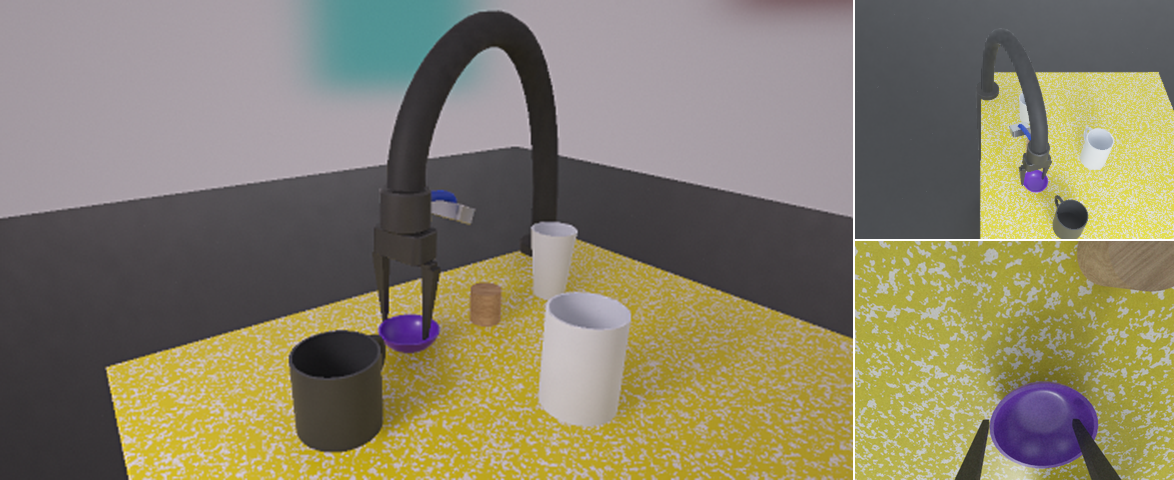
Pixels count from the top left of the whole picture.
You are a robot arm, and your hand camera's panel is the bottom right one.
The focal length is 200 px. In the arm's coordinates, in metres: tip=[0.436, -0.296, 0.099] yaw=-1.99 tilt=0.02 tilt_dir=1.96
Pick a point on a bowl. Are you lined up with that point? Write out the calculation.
Bowl: pixel (1041, 424)
Spot straight below the gripper: (1029, 410)
Offset right in the image ≈ 0.010 m
Offset up in the image ≈ -0.015 m
Image right, in the arm's axes = (cos(yaw), sin(yaw)) = (cos(-1.99), sin(-1.99)) = (-0.407, -0.913)
Image up, in the arm's axes = (-sin(yaw), cos(yaw)) = (0.913, -0.407)
Move = offset right × image right + offset up × image up = 0.010 × (-0.407, -0.913) + (-0.015) × (0.913, -0.407) = (-0.018, -0.003) m
Goal = tip + move = (0.436, -0.296) + (-0.018, -0.003) = (0.418, -0.299) m
Length of the move = √((-0.018)² + (-0.003)²) = 0.018 m
Lined up (within 0.02 m)? 0.018 < 0.02, so yes
